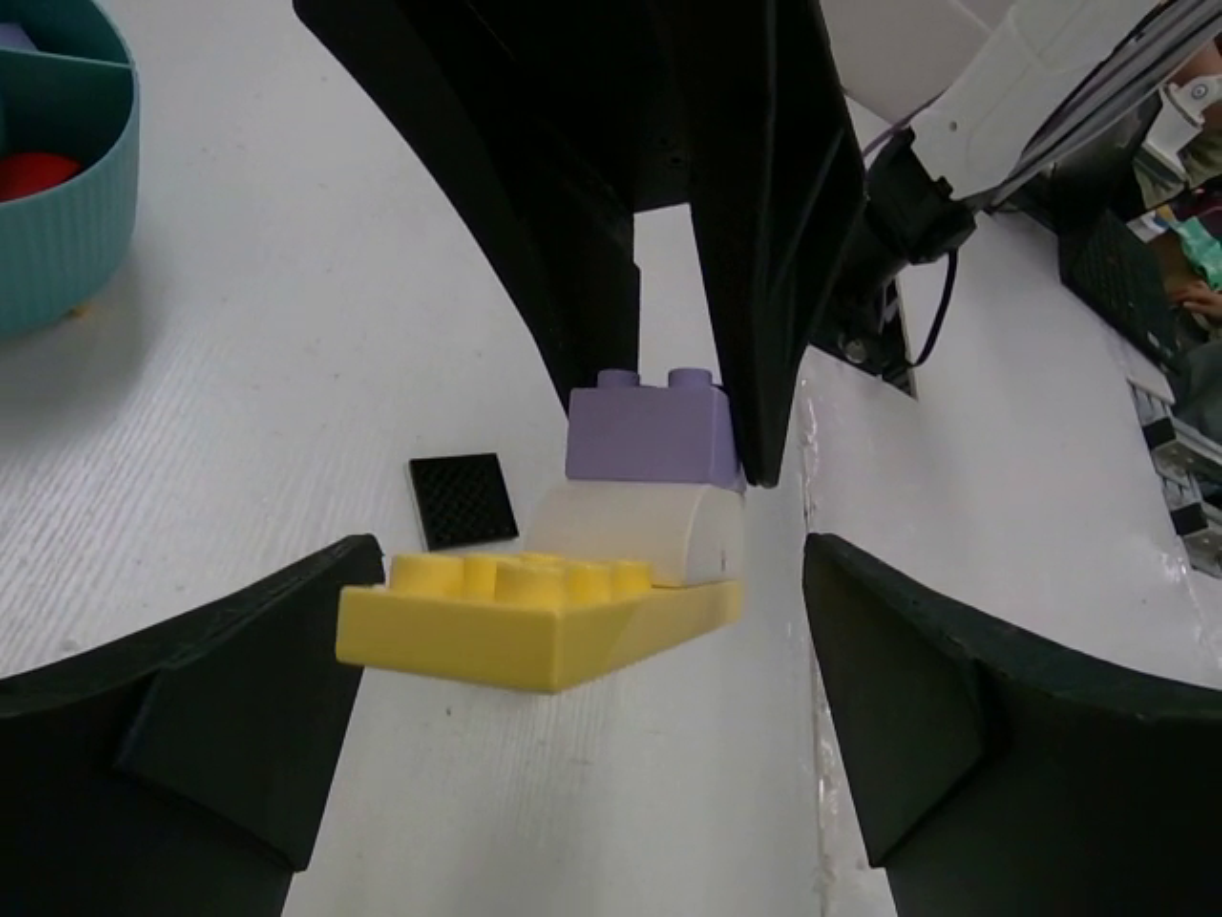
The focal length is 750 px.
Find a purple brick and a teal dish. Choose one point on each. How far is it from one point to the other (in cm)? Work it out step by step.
Purple brick: at (634, 430), depth ~ 15.0 cm
Teal dish: at (69, 94), depth ~ 27.9 cm
Gap across the image ~ 24.9 cm
Depth gap = 27.9 - 15.0 = 12.9 cm
Total distance = sqrt(gap across the image**2 + depth gap**2) = sqrt(24.9**2 + 12.9**2) = 28.0 cm
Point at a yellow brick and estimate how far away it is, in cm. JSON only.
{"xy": [527, 621], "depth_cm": 8.3}
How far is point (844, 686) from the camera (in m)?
0.121
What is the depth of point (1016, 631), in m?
0.094
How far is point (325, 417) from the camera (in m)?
0.362
